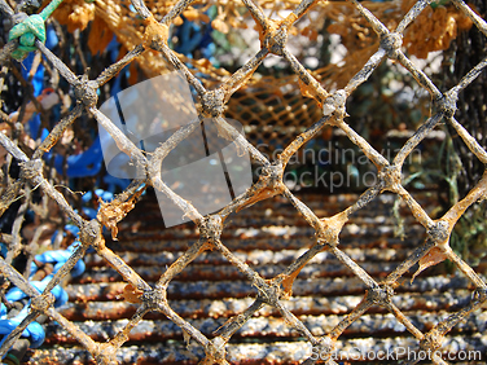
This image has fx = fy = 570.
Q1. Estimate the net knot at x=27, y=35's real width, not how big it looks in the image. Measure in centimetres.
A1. 1.6 cm

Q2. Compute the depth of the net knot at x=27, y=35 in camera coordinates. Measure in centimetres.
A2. 28.7 cm

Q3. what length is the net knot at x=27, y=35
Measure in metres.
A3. 0.025 m

